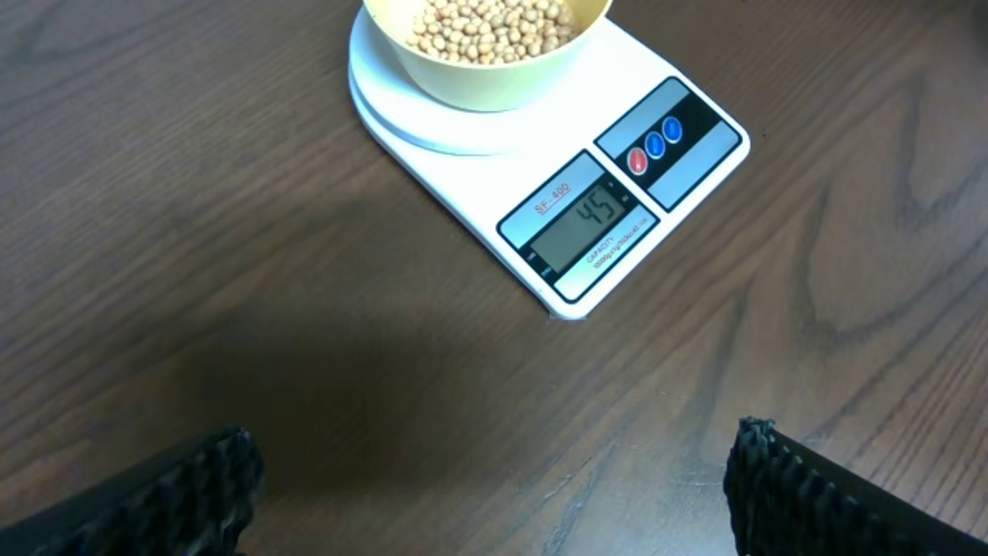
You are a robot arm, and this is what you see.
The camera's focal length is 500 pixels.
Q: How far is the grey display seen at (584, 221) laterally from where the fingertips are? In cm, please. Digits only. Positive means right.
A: 4.4
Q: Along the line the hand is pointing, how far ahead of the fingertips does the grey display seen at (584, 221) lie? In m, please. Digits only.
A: 0.169
